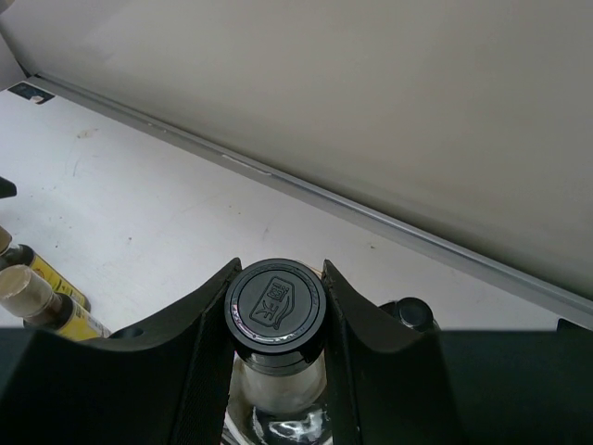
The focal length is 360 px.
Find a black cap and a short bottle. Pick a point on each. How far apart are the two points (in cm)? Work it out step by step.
Black cap: at (274, 303), depth ~ 10.6 cm
Short bottle: at (28, 297), depth ~ 24.9 cm
Offset in the image plane ~ 18.2 cm
Depth offset = 24.9 - 10.6 = 14.3 cm
Straight-line distance = sqrt(offset in the image plane**2 + depth offset**2) = sqrt(18.2**2 + 14.3**2) = 23.1 cm
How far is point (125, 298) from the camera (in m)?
0.407
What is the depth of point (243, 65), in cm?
46.0
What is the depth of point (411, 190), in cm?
45.4
